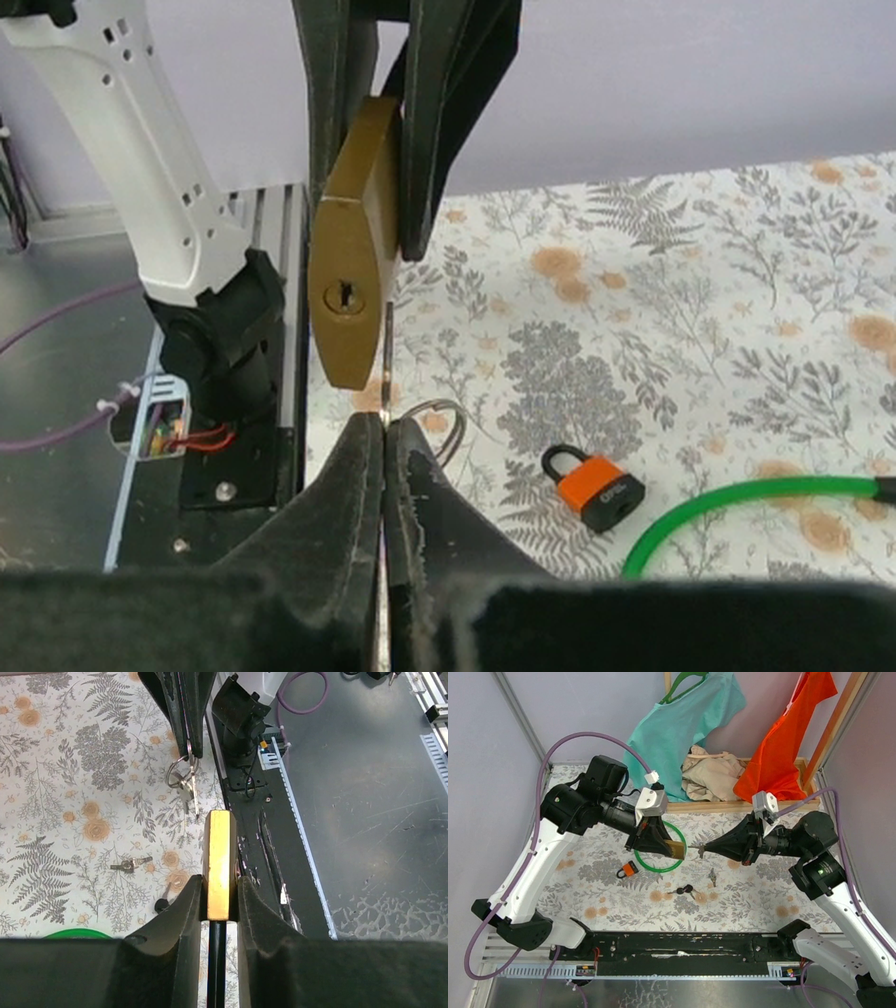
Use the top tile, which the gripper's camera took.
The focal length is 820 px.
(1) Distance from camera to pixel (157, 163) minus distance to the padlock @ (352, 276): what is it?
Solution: 0.291 metres
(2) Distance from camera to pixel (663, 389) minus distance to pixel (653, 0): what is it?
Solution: -0.128 metres
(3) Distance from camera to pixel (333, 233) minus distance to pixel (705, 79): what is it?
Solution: -0.669 metres
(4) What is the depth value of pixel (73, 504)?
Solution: 0.591 metres
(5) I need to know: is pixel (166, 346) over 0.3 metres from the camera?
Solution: yes
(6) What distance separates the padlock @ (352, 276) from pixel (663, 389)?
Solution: 0.508 metres
